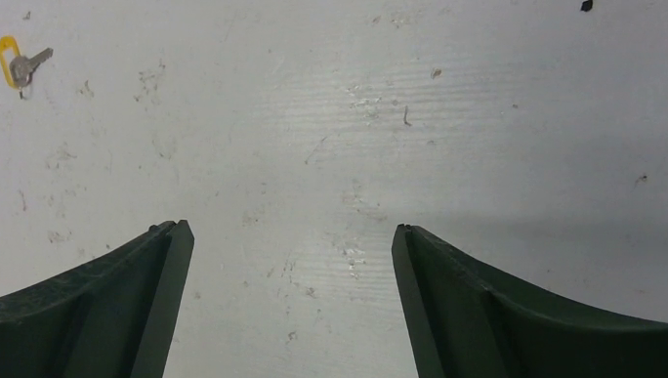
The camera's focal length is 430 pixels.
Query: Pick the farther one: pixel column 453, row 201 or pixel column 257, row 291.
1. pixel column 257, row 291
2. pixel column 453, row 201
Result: 1.
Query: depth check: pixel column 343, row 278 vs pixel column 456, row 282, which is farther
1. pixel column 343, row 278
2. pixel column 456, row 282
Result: 1.
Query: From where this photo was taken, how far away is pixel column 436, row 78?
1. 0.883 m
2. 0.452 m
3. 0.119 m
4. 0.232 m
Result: 4.
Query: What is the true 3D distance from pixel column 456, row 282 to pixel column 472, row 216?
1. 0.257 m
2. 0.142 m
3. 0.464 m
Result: 2.
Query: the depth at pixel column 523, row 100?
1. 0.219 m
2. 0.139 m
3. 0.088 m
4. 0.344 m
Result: 1.
